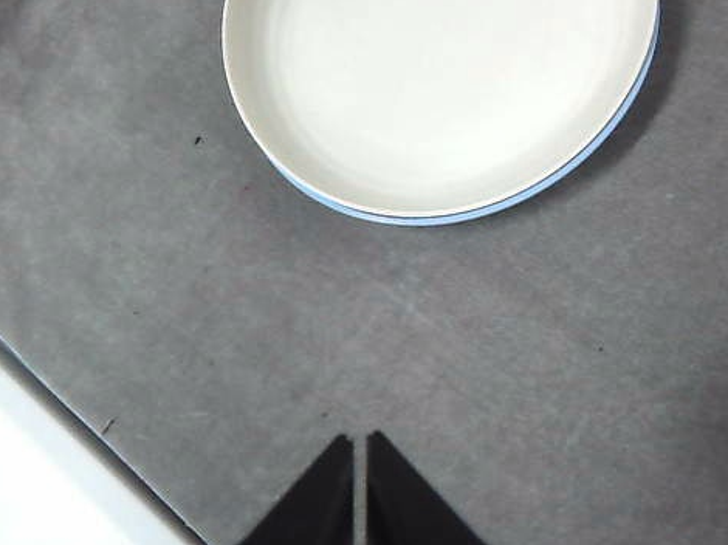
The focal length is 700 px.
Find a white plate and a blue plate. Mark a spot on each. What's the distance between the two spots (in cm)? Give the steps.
White plate: at (445, 59), depth ~ 34.7 cm
Blue plate: at (468, 215), depth ~ 31.2 cm
Offset across the image ~ 8.2 cm
Depth offset = 34.7 - 31.2 = 3.5 cm
Straight-line distance = sqrt(offset across the image**2 + depth offset**2) = sqrt(8.2**2 + 3.5**2) = 8.9 cm
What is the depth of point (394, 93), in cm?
35.1
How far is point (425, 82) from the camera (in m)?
0.348
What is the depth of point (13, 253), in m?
0.399
